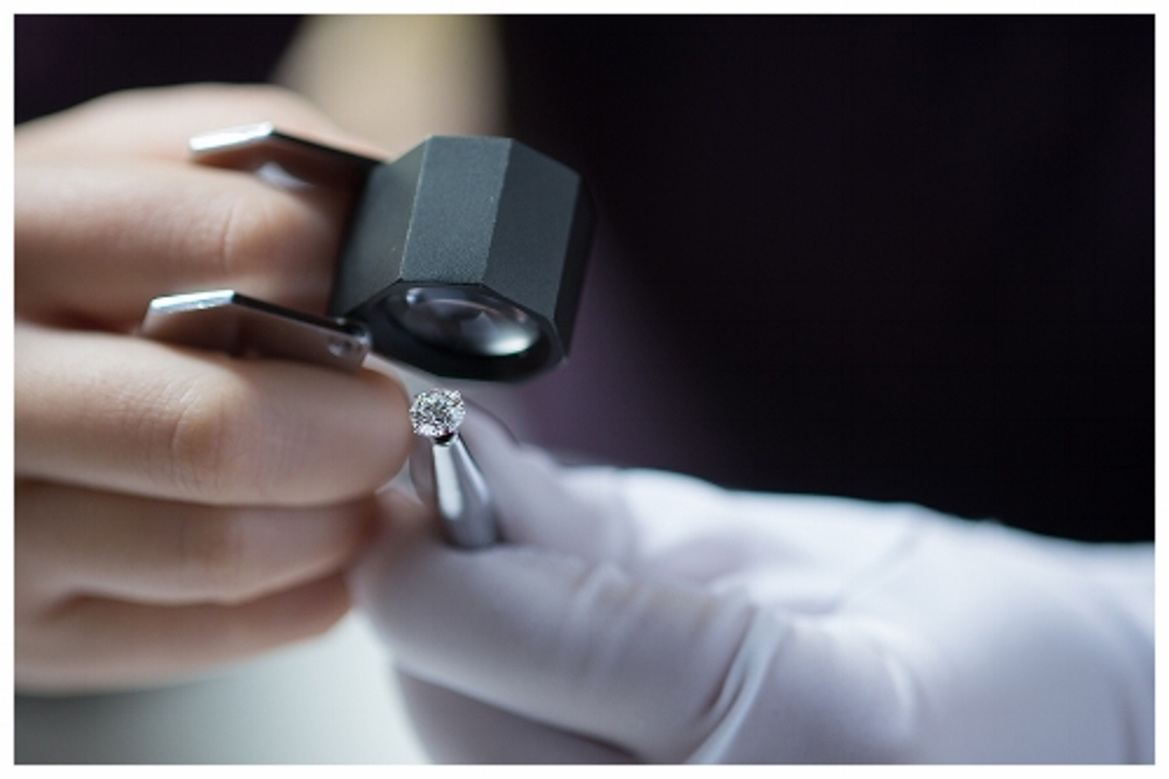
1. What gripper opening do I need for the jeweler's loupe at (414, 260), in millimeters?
~27 millimeters
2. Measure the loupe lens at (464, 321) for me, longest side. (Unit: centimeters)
~2.0 centimeters
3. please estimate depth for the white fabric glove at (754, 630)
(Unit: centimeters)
~20.2 centimeters
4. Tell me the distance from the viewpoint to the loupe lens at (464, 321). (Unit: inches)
~7.1 inches
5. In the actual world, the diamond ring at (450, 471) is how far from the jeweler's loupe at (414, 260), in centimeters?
~3.0 centimeters
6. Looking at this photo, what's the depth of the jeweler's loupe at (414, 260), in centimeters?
~17.0 centimeters
